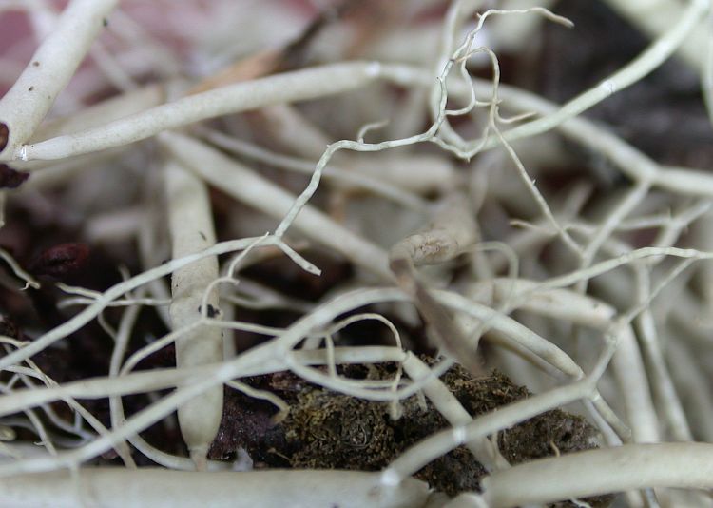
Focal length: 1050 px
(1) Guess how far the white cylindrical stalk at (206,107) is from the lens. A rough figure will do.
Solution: 4 cm
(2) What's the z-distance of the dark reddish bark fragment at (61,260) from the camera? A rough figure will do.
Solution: 4 cm
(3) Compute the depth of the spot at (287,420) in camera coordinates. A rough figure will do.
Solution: 4 cm
